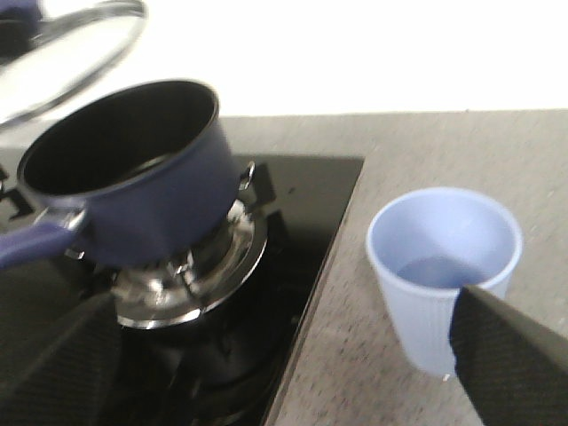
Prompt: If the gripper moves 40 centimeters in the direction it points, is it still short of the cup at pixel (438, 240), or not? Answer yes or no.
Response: no

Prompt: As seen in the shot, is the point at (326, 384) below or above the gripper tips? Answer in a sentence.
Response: The point at (326, 384) appears below the gripper tips in the shot.

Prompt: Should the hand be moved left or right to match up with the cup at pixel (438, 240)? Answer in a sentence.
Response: That's right.

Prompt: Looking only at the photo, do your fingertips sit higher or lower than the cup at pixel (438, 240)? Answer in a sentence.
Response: The fingertips are lower in the photo.

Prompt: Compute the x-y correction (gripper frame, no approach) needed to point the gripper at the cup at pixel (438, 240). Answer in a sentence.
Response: You'd move 10.5 centimeters to the right and 5.6 centimeters down.

